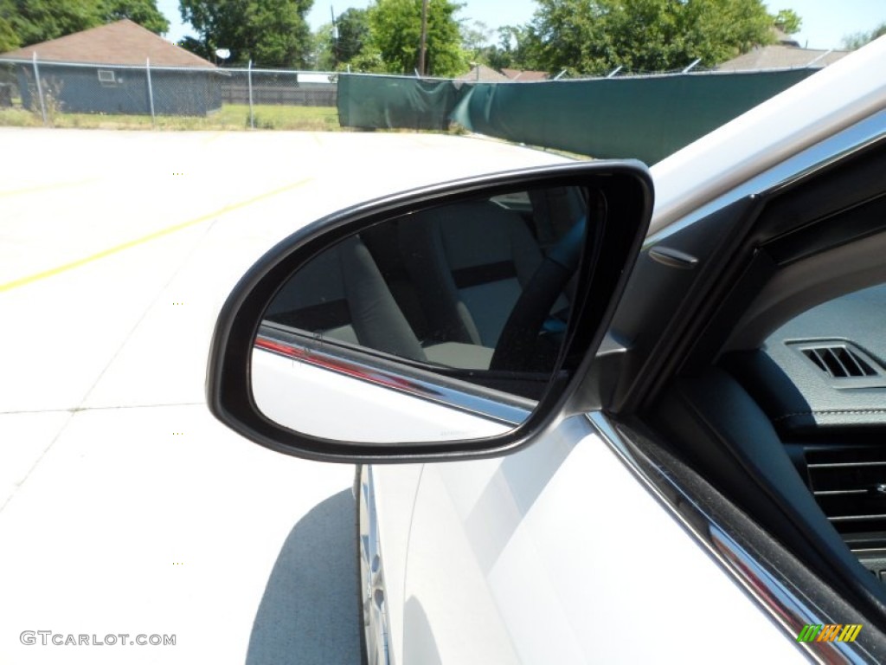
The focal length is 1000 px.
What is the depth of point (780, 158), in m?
0.427
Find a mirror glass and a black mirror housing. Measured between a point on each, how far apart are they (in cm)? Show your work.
Mirror glass: at (427, 322), depth ≈ 50.4 cm
Black mirror housing: at (550, 396), depth ≈ 48.2 cm
Gap across the image ≈ 7.0 cm
Depth gap = 50.4 - 48.2 = 2.2 cm
Straight-line distance = sqrt(gap across the image^2 + depth gap^2) = sqrt(7.0^2 + 2.2^2) = 7.3 cm
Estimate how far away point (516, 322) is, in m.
0.502
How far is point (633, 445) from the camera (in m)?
0.463
